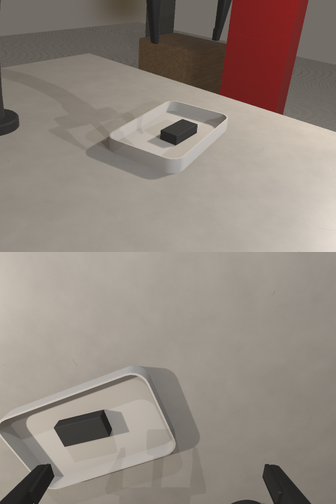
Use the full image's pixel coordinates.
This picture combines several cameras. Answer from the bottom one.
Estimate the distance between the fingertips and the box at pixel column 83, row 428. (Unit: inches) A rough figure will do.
10 inches.

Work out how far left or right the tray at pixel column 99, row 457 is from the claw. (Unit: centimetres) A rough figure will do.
12 centimetres left.

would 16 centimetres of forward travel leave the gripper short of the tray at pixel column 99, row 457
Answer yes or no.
Yes.

